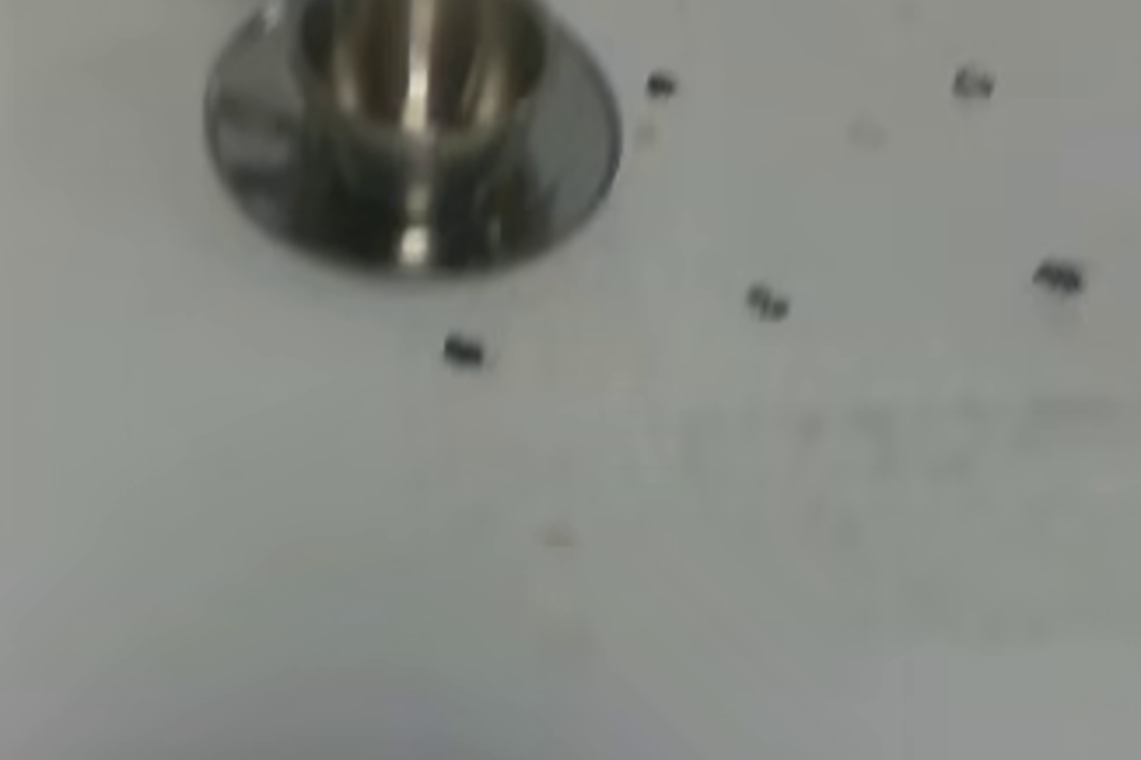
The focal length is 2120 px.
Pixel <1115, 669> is 0 mm above the tabletop.
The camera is 378 mm above the tabletop.
